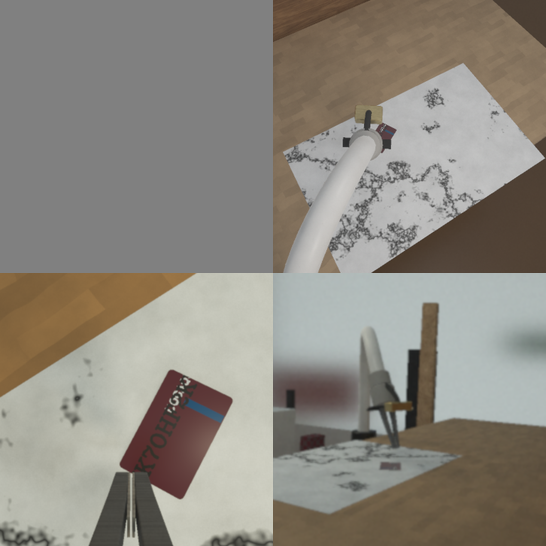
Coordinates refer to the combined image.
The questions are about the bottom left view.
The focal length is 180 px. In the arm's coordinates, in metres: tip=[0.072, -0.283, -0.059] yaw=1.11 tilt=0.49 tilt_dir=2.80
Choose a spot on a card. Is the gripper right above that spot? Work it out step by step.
Card: pixel (176, 433)
Where the gripper would land: (134, 472)
Error right in the picture: about 0.032 m
Error up in the picture: about 0.029 m
Picture right, in the arm's axes = (cos(yaw), sin(yaw)) = (cos(1.11), sin(1.11)) = (0.445, 0.896)
Picture up, in the arm's axes = (-sin(yaw), cos(yaw)) = (-0.896, 0.445)
Move = error right * picture right + error up * picture up = 0.032 * (0.445, 0.896) + 0.029 * (-0.896, 0.445) = (-0.012, 0.042) m
New position = tip + move = (0.072, -0.283) + (-0.012, 0.042) = (0.060, -0.241) m
Distance to move = sqrt((-0.012)^2 + 0.042^2) = 0.044 m
Lined up (within 0.02 m)? 0.044 >= 0.02, so no
